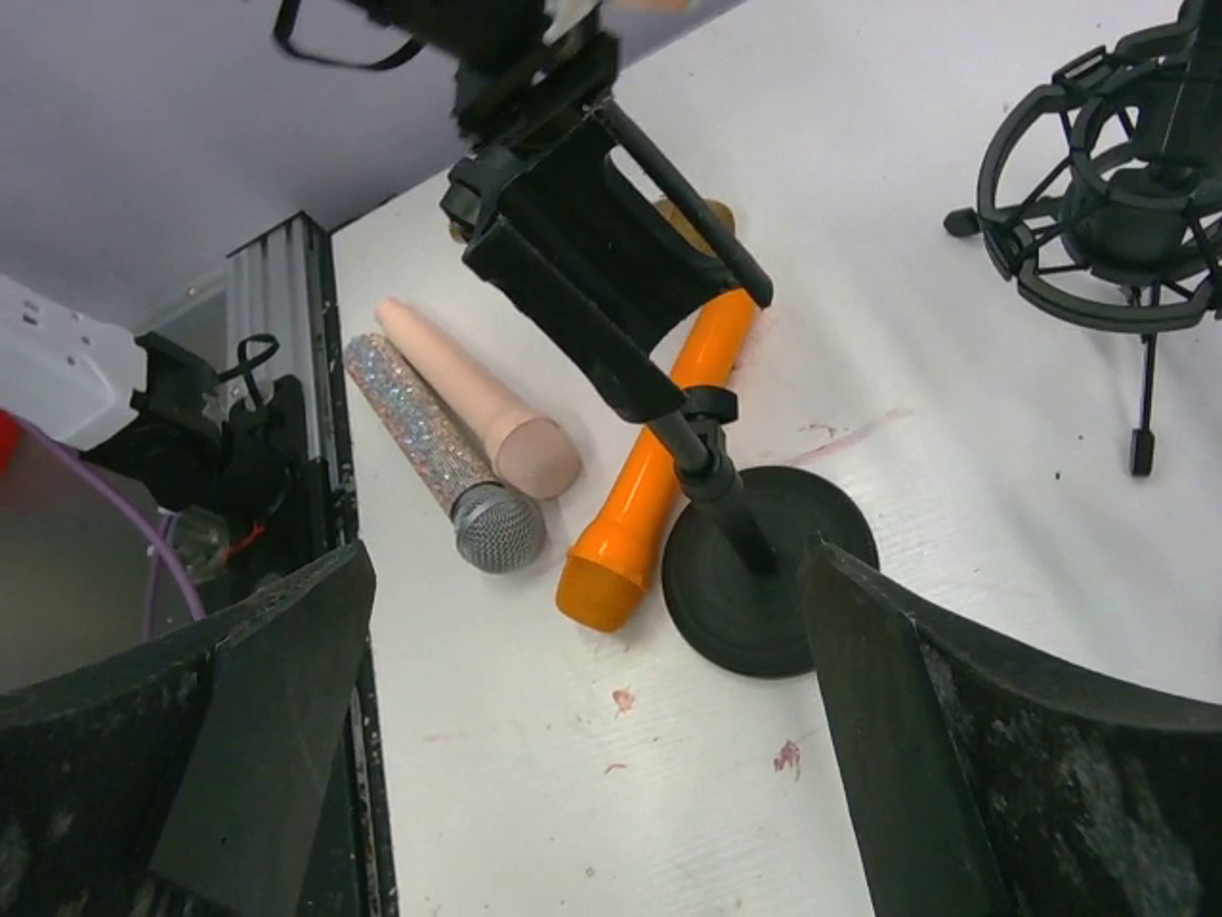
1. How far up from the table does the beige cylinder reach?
approximately 46 mm
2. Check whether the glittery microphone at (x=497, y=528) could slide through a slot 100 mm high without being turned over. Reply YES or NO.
YES
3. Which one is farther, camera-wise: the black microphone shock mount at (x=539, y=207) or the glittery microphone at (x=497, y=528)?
the glittery microphone
